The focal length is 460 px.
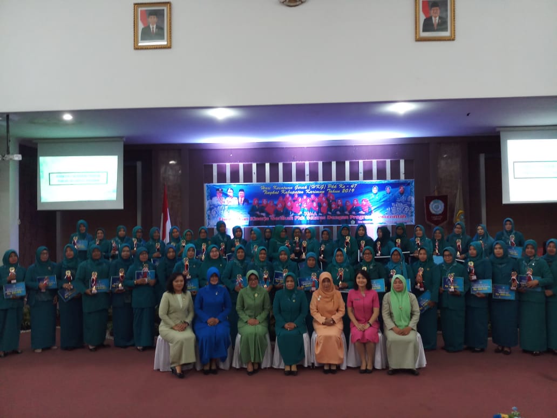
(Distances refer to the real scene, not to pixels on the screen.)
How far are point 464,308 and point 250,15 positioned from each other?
4.81 m

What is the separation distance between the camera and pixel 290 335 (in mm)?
5211

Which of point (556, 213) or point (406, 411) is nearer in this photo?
point (406, 411)

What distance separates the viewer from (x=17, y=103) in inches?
257

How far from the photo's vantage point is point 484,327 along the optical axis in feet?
19.4

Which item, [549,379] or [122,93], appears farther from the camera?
[122,93]

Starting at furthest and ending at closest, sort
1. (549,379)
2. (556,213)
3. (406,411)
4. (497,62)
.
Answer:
(556,213) > (497,62) > (549,379) > (406,411)

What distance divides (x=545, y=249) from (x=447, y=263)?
7.99 feet

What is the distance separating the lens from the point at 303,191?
31.7 feet

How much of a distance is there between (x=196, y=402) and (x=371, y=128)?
593 cm

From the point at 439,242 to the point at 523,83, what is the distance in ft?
8.36

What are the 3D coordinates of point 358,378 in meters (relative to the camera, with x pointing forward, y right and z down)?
(5.03, 0.87, 1.83)

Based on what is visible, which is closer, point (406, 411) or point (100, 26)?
point (406, 411)

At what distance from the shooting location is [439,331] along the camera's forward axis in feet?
22.5

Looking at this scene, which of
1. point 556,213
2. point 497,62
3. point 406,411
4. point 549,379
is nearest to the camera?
point 406,411

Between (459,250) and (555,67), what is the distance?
2.80 metres

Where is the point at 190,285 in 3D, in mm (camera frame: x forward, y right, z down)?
(6012, -1143, 990)

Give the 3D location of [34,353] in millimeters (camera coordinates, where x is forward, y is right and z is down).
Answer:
(6172, -3241, 1920)

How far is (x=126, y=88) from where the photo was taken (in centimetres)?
644

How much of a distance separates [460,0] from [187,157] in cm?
601

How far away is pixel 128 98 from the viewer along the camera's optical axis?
6.44 meters

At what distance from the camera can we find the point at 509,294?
584 centimetres

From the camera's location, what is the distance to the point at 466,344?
6070 mm
